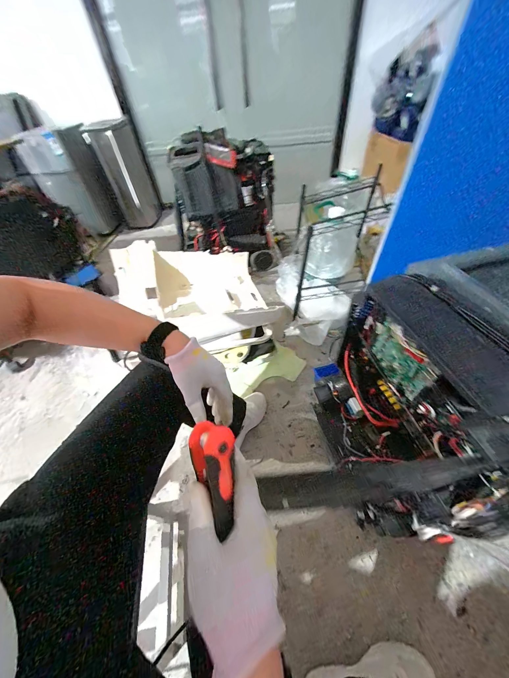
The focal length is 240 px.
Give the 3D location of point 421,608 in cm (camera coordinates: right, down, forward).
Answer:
(40.2, 64.9, 58.7)

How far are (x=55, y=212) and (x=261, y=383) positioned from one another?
3.780 ft

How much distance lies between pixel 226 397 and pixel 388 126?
191.0cm

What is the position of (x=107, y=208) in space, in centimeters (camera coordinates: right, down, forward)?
(-131.8, -117.7, 219.2)

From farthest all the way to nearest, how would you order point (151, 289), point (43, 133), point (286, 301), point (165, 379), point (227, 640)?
point (43, 133) > point (286, 301) > point (151, 289) > point (165, 379) > point (227, 640)

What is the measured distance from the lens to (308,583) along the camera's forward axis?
0.627 metres

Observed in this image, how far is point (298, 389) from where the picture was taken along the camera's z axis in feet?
3.224

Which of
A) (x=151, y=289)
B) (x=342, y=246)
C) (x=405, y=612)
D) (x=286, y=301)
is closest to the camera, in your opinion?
(x=405, y=612)

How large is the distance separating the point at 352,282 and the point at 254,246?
594 mm

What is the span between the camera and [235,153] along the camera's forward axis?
40.35 inches

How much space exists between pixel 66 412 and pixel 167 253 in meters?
0.786

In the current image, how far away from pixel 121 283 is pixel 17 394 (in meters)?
0.679

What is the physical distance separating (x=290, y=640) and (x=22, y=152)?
2.623m

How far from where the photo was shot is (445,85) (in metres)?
0.498

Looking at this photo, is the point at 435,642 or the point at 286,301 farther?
the point at 286,301

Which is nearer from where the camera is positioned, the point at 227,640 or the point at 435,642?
the point at 227,640

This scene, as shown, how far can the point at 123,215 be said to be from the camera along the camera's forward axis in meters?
2.274

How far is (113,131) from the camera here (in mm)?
1769

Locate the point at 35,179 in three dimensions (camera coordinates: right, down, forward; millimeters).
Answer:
(-1553, -1130, 1727)

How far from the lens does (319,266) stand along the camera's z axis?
1.073 m

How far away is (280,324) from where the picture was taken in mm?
1214

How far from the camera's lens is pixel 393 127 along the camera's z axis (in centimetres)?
143.9

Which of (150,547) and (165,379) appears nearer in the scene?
(165,379)
